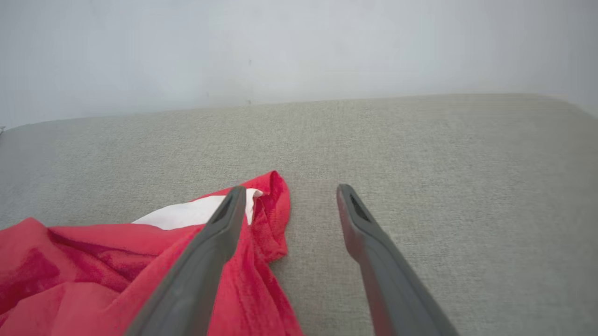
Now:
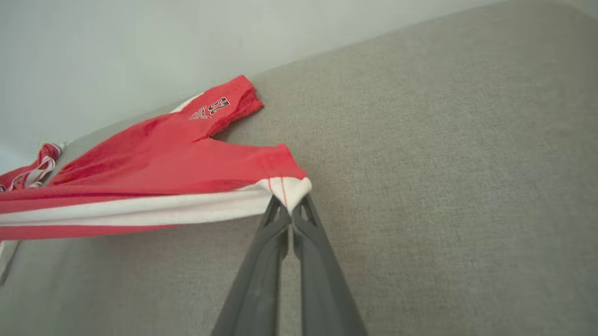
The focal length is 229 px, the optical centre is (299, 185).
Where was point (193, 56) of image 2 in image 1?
[190, 62]
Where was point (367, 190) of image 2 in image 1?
hidden
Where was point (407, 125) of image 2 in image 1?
[470, 225]
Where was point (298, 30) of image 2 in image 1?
[316, 65]
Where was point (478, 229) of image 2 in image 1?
out of view
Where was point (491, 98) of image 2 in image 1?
[553, 209]
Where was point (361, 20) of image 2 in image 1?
[382, 71]
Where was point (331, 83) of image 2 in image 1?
[369, 144]
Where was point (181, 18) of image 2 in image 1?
[188, 18]
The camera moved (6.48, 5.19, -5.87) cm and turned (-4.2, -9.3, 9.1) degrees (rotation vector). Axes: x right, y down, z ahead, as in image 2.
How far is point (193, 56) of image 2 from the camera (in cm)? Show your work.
Same point in image 1: (190, 62)
Lens distortion: small
Without the rotation = (190, 62) rotated by (4.2, 9.3, -9.1) degrees = (211, 65)
Disparity in x = 211 - 193 = 18 px
Pixels from centre = 211 - 299 = -88 px
Depth = (focal length · move right - pixels from centre · move ahead) / disparity = (229 · 6.48 - (-88) · (-5.87)) / 18 = (1483.92 - 516.56) / 18 = 967.36 / 18 = 53.7 cm
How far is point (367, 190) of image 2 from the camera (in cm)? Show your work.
Same point in image 1: hidden, so can't triangulate
Depth by eye ≈ 19.5 cm
